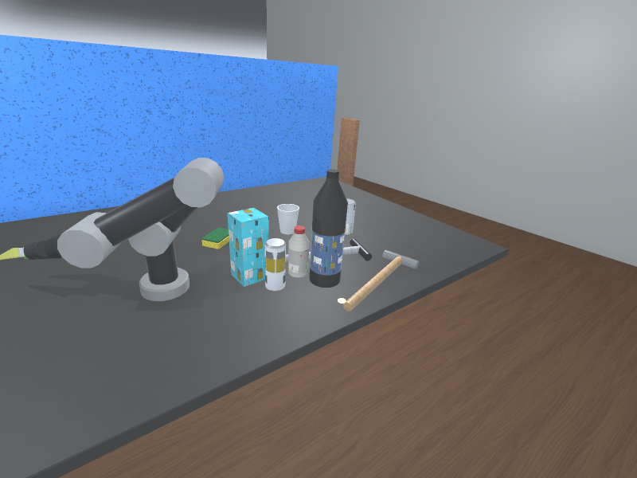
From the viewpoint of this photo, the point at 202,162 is 728 millimetres away.
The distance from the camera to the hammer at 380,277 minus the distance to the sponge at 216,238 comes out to -147 millimetres.
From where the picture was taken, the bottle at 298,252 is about 913 millimetres away.
